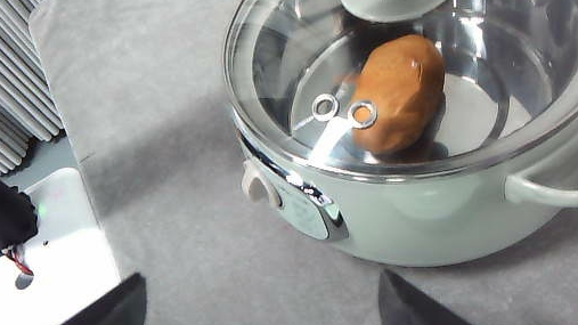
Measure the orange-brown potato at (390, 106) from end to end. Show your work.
Real span ≈ 8.7 cm
Edges: (369, 150), (425, 39)
Span in pixels = sqrt((425 - 369)^2 + (150 - 39)^2) = 124 px
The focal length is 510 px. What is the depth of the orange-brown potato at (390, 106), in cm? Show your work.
Depth = focal length * real span / span in pixels = 510 * 8.7 / 124 = 35.8 cm
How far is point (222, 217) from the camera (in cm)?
45.1
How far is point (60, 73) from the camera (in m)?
0.632
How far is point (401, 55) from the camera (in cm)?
35.4
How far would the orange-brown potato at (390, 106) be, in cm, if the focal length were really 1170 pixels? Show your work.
Depth = focal length * real span / span in pixels = 1170 * 8.7 / 124 = 82.1 cm
